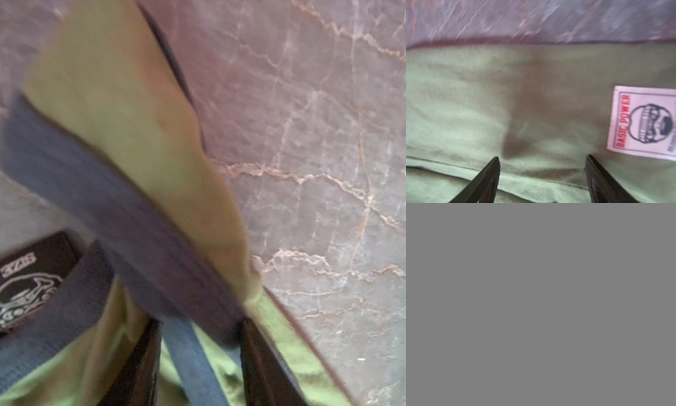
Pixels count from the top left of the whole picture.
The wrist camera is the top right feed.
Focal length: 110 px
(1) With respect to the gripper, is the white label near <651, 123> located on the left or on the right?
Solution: right
